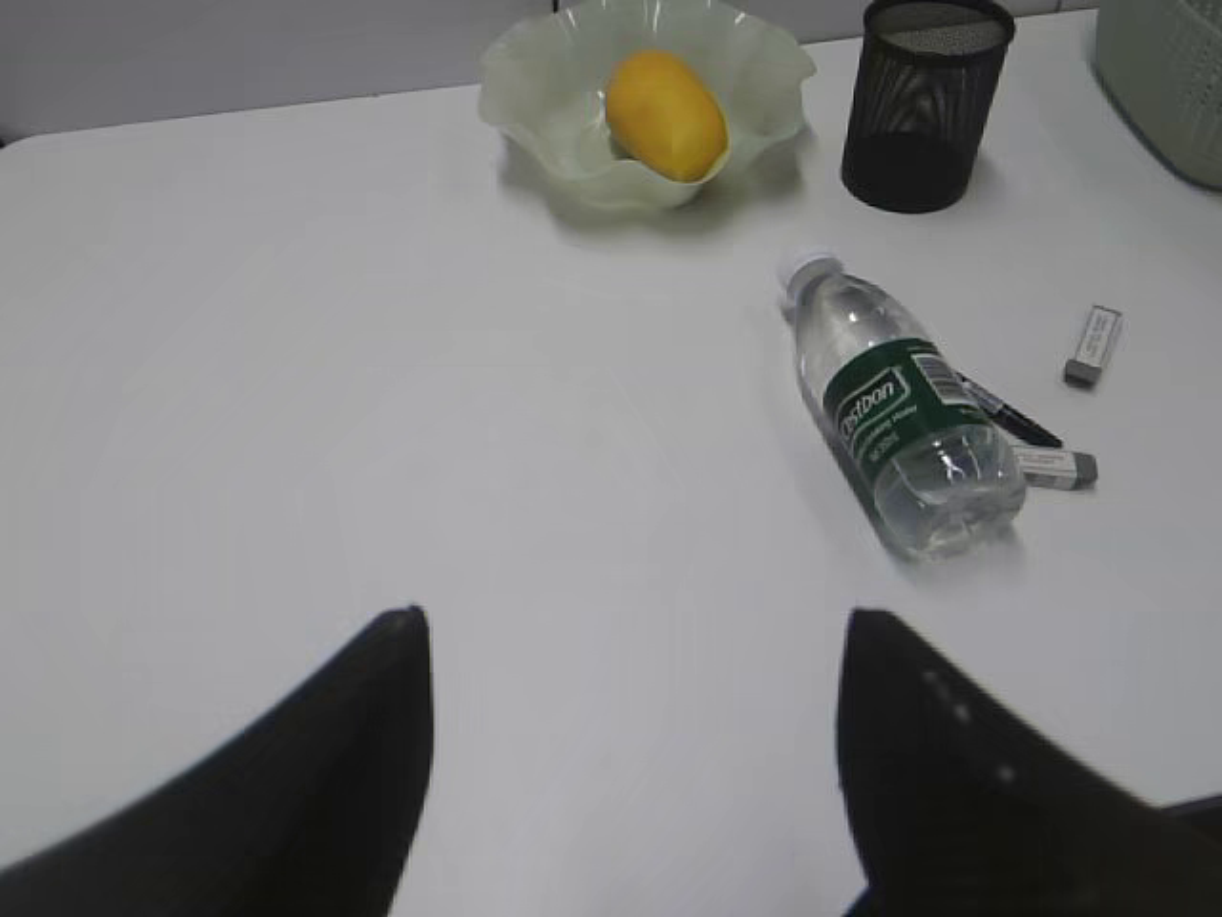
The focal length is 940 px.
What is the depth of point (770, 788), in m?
0.348
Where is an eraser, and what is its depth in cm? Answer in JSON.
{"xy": [1083, 367], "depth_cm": 47.1}
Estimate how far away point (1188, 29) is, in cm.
55.0
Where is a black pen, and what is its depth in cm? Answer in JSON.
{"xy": [1033, 430], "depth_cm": 44.9}
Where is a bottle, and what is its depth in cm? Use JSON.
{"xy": [940, 469], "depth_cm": 38.1}
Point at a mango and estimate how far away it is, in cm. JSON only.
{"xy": [663, 115], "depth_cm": 56.1}
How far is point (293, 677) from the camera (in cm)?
38.1
